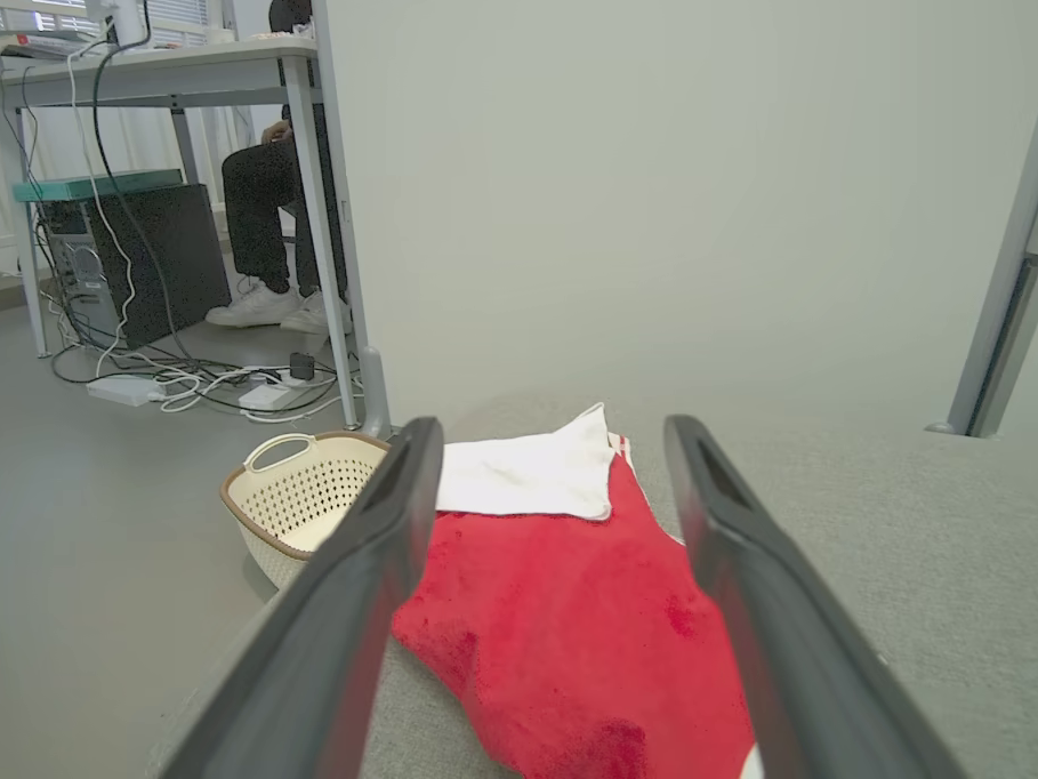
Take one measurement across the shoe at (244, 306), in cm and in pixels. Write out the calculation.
Physical size ≈ 33.5 cm
Edge pixels: (209, 310), (300, 301)
Size in the image = √((300 - 209)² + (310 - 301)²) = 91 px
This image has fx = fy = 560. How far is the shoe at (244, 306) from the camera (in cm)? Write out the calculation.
Distance = focal length × physical size / size in the image = 560 × 33.5 / 91 = 206.2 cm
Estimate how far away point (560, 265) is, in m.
0.889
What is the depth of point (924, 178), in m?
0.690
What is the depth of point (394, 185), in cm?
92.2
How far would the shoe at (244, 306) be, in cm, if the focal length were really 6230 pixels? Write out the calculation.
Distance = focal length × physical size / size in the image = 6230 × 33.5 / 91 = 2293.5 cm
